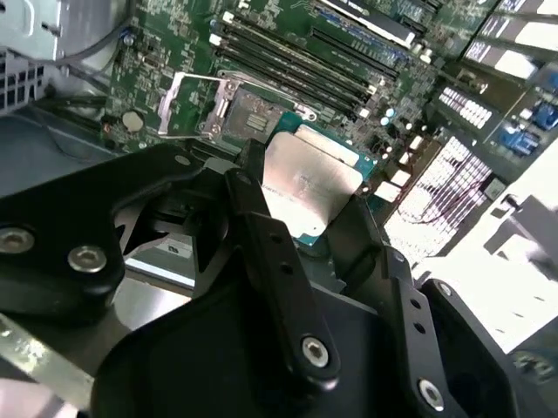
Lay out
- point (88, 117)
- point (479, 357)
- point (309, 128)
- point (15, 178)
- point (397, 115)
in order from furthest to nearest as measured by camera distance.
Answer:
point (88, 117) → point (397, 115) → point (15, 178) → point (309, 128) → point (479, 357)

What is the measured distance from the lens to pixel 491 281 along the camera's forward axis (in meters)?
0.48

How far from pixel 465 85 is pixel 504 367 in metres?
0.25

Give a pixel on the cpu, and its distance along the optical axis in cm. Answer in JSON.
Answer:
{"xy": [305, 185], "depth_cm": 15.3}

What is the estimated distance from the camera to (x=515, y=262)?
460mm

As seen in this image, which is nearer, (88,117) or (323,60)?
(323,60)

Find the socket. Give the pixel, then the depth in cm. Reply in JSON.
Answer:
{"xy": [245, 117], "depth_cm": 34.2}

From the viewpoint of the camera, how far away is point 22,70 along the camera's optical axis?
0.985ft

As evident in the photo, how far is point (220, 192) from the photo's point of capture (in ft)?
0.37

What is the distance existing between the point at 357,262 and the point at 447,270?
0.507 feet

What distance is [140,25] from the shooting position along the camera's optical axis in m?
0.30

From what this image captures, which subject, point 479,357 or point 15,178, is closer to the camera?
point 479,357

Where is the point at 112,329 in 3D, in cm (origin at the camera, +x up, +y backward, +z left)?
(-2.4, -6.5, 3.2)

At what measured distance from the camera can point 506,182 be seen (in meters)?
0.22

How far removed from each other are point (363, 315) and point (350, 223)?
63mm

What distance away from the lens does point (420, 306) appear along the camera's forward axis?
95mm

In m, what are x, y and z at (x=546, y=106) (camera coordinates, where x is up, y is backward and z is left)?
(0.065, -0.221, -0.174)

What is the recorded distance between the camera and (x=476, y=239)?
23.3cm

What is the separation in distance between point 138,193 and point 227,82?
259 millimetres
